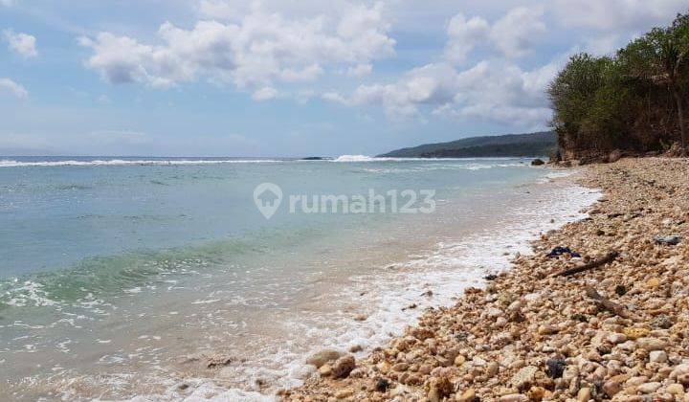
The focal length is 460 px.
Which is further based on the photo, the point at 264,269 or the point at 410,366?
the point at 264,269

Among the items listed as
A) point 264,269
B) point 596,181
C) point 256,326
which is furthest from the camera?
point 596,181

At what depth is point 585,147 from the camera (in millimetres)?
51594

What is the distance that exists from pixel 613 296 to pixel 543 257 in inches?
122

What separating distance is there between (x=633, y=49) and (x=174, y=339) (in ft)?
141

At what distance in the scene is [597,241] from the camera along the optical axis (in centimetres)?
885

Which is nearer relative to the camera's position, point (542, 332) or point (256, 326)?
point (542, 332)

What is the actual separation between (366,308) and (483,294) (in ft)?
5.70

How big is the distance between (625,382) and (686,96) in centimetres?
4903

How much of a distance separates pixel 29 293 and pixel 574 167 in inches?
1920

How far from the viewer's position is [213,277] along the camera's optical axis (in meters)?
8.57

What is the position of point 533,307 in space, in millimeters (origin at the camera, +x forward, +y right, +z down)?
(5434, 2250, 1270)

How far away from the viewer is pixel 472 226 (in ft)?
44.2

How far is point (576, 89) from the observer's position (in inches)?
1956

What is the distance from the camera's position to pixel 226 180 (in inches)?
1487

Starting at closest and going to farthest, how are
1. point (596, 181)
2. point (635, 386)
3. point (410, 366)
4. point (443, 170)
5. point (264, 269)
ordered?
1. point (635, 386)
2. point (410, 366)
3. point (264, 269)
4. point (596, 181)
5. point (443, 170)

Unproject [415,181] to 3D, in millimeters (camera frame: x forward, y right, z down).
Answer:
(36469, 5696, -1567)

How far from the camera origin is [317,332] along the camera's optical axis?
19.0 feet

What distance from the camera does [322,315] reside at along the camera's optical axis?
6414 millimetres

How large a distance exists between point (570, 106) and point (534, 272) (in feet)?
159

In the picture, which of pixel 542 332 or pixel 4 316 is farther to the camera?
pixel 4 316

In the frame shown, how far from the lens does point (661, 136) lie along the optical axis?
42.6 m

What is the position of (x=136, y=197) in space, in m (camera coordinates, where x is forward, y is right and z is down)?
(23.45, -10.69, -0.17)
